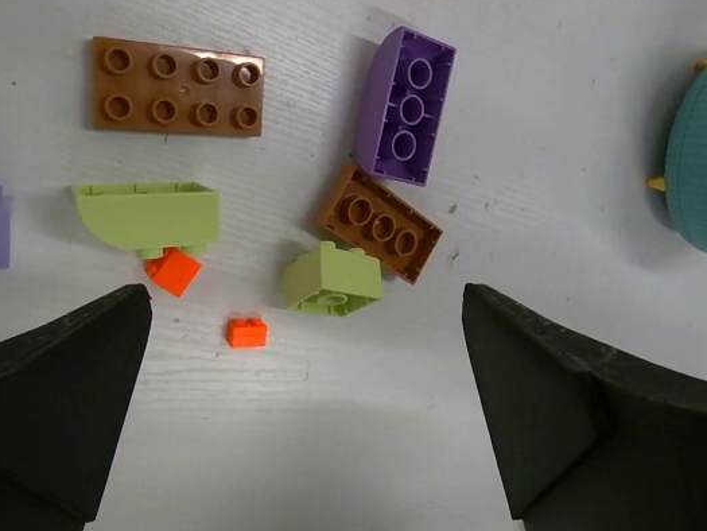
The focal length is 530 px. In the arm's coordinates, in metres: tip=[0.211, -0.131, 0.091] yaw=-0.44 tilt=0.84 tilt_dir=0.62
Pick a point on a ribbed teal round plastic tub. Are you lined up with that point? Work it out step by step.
Ribbed teal round plastic tub: pixel (706, 173)
Spot straight below the gripper: (214, 244)
Offset right in the image ≈ 0.286 m
Offset up in the image ≈ 0.022 m
Image right, in the arm's axes = (cos(yaw), sin(yaw)) = (cos(-0.44), sin(-0.44)) = (0.905, -0.426)
Image up, in the arm's axes = (-sin(yaw), cos(yaw)) = (0.426, 0.905)
Move = offset right · image right + offset up · image up = 0.286 · (0.905, -0.426) + 0.022 · (0.426, 0.905) = (0.268, -0.102) m
Goal = tip + move = (0.211, -0.131) + (0.268, -0.102) = (0.479, -0.233) m
Distance to move = √(0.268² + (-0.102)²) = 0.287 m
Lined up (within 0.02 m)? 0.287 ≥ 0.02, so no
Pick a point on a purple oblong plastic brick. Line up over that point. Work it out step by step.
Purple oblong plastic brick: pixel (410, 72)
Spot straight below the gripper: (214, 244)
Offset right in the image ≈ 0.082 m
Offset up in the image ≈ 0.072 m
Image right, in the arm's axes = (cos(yaw), sin(yaw)) = (cos(-0.44), sin(-0.44)) = (0.905, -0.426)
Image up, in the arm's axes = (-sin(yaw), cos(yaw)) = (0.426, 0.905)
Move = offset right · image right + offset up · image up = 0.082 · (0.905, -0.426) + 0.072 · (0.426, 0.905) = (0.105, 0.030) m
Goal = tip + move = (0.211, -0.131) + (0.105, 0.030) = (0.316, -0.101) m
Distance to move = √(0.105² + 0.030²) = 0.109 m
Lined up before moving (within 0.02 m)? 0.109 ≥ 0.02, so no
